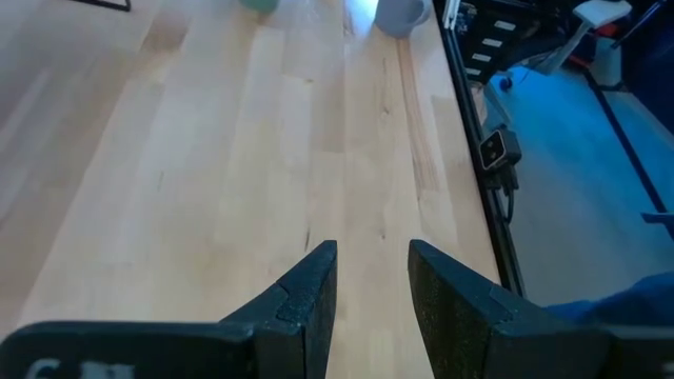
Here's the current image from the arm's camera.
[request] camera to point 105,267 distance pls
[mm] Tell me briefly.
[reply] The camera is 319mm from point 105,267.
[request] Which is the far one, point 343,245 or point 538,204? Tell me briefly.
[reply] Point 538,204, I'd say.
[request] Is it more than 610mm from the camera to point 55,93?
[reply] no
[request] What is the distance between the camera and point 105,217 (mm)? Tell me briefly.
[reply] The depth is 341mm.
